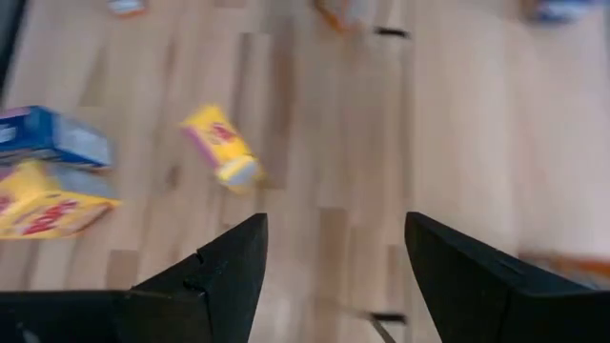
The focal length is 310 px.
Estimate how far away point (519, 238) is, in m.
0.262
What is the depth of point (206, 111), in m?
0.301
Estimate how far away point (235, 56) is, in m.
0.449
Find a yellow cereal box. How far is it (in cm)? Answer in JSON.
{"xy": [214, 136], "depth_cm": 29.4}
